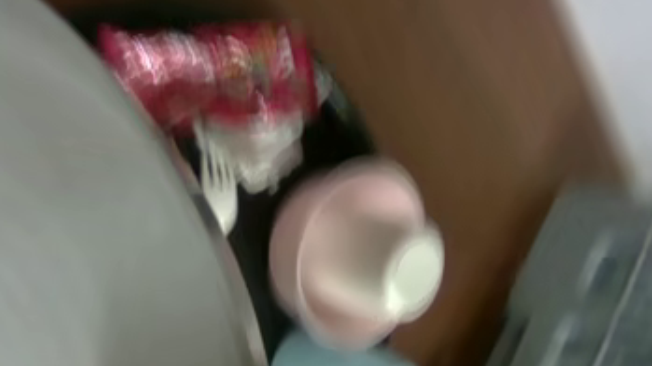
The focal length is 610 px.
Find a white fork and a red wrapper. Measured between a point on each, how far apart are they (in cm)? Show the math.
White fork: pixel (215, 176), depth ~ 36.3 cm
Red wrapper: pixel (228, 73), depth ~ 35.0 cm
Difference across the image ~ 5.9 cm
Depth difference = 36.3 - 35.0 = 1.3 cm
Total distance = sqrt(difference across the image**2 + depth difference**2) = sqrt(5.9**2 + 1.3**2) = 6.0 cm
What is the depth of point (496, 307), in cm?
61.0
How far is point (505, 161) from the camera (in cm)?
58.7
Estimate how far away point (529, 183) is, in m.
0.62
